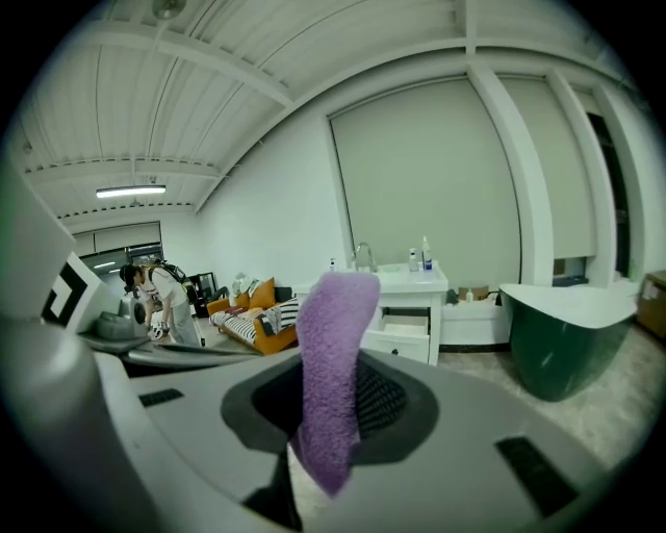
> Let me know the depth of the spot at pixel [275, 276]. In m, please. Tell me briefly.
Roughly 1.97 m.
> depth check: the spot at pixel [218, 335] vs the spot at pixel [224, 248], which is farther
Answer in a sentence.
That's the spot at pixel [224, 248].
> How far does the spot at pixel [218, 335] sit from the spot at pixel [250, 298], in m? Answer in a sentence.
That's roughly 0.95 m.
> By what amount is the spot at pixel [235, 259] deeper than the spot at pixel [250, 298], in m? Answer in a sentence.
I'd say 0.51 m.
> depth of the spot at pixel [366, 381]
In m, please. Tell me briefly.
About 0.08 m.
